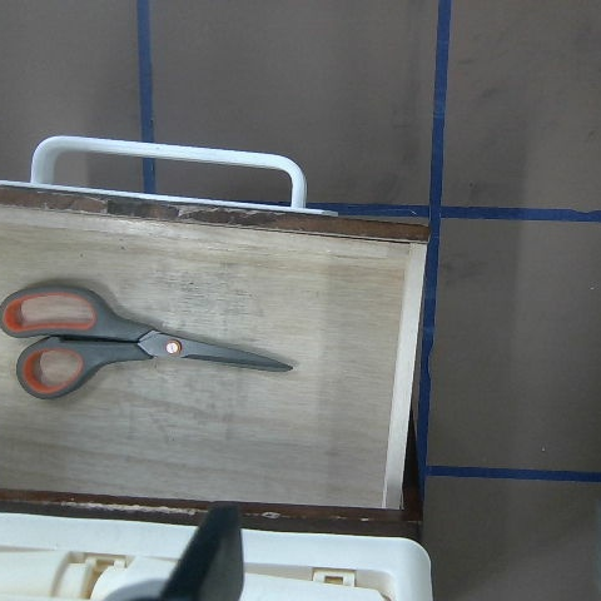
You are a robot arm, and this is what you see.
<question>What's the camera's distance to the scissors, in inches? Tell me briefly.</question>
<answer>Roughly 15 inches.</answer>
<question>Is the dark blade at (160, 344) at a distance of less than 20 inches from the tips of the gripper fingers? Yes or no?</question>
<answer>Yes.</answer>
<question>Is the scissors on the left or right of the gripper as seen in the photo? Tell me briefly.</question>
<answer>Left, I think.</answer>
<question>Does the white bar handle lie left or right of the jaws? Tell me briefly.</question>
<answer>Confirmed: left.</answer>
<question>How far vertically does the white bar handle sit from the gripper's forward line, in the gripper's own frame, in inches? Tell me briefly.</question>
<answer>Looks like 5 inches up.</answer>
